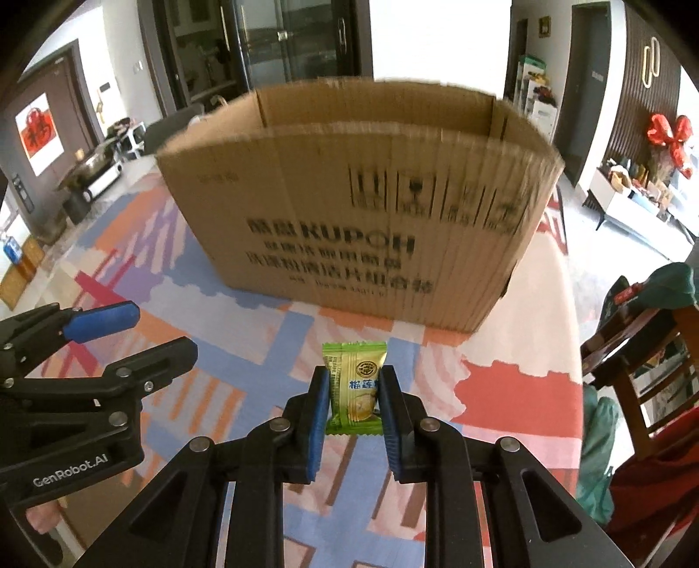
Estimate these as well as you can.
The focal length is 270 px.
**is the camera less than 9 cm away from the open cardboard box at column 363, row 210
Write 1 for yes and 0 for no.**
0

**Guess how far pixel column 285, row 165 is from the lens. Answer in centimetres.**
I'd estimate 11.3 cm.

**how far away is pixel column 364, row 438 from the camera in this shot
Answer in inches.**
Pixel column 364, row 438 sits about 6.3 in away.

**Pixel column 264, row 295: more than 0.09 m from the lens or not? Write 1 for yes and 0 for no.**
1

